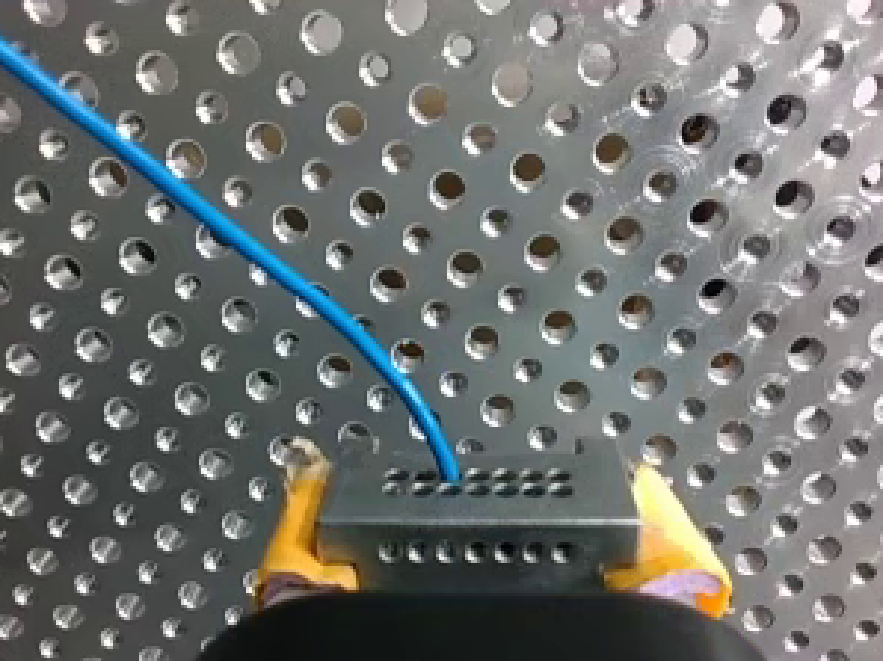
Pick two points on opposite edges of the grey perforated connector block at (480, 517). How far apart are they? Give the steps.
Real size ≈ 4.2 cm
Edge pixels: (320, 521), (634, 514)
Size in the image = √((634 − 320)² + (521 − 514)²) = 314 px
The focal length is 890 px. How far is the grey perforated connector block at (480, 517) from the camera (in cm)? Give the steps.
Distance = focal length × real size ÷ size in the image = 890 × 4.2 ÷ 314 = 11.9 cm
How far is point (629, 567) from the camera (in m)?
0.12
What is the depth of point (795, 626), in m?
0.26
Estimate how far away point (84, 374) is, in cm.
23.9
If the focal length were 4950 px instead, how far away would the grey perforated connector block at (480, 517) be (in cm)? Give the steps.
Distance = focal length × real size ÷ size in the image = 4950 × 4.2 ÷ 314 = 66.2 cm
